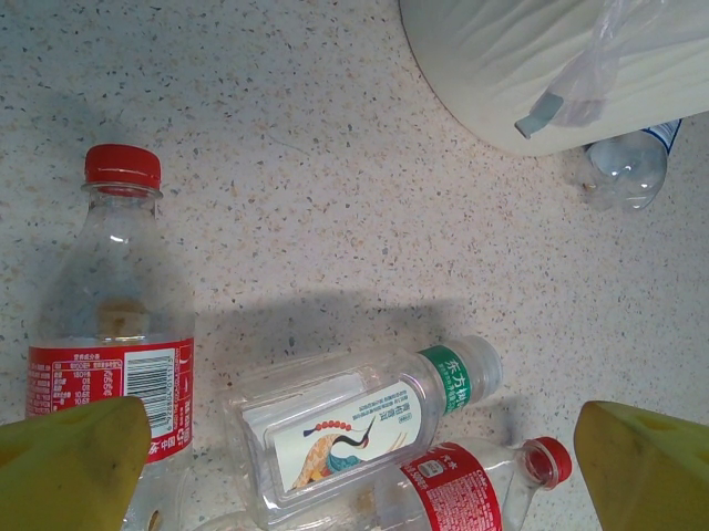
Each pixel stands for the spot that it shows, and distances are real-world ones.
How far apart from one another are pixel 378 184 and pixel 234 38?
0.12m

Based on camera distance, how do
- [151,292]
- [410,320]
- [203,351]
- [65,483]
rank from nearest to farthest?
[65,483], [151,292], [203,351], [410,320]

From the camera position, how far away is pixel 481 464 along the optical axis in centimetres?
24.5

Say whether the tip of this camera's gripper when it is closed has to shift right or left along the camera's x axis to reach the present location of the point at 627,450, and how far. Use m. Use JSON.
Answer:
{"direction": "right", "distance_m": 0.048}

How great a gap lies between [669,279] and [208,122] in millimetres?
456

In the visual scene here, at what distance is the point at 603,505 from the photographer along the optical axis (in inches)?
3.31

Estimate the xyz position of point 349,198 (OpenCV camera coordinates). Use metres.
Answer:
(-0.003, -0.042, 0.277)

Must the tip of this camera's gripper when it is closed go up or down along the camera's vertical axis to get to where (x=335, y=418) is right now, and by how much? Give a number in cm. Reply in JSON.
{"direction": "down", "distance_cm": 3.6}

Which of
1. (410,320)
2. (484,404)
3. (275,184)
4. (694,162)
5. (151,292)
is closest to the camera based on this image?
(151,292)

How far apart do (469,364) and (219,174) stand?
18.0cm

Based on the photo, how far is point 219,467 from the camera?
23.0 cm

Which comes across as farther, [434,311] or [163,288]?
[434,311]

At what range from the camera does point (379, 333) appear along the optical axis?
0.915ft

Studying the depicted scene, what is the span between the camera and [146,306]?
17.9cm

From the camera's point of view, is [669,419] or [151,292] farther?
[151,292]

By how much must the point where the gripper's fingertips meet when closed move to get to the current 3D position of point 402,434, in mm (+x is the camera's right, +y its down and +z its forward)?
(23, 50, 121)

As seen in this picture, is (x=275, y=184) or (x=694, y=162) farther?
(x=694, y=162)

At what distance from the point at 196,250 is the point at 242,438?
0.10m

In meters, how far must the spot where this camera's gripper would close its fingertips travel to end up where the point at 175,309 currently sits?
0.13

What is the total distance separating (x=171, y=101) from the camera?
0.23 meters

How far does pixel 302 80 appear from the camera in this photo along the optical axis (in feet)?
0.88

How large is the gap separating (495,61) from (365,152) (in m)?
0.10

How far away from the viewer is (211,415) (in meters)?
0.23

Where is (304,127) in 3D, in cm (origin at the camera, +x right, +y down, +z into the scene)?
(-3.1, -8.5, 26.6)

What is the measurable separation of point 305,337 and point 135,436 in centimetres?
16.8

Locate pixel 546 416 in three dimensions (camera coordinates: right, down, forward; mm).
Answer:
(153, 121, 341)

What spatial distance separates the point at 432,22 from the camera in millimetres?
279
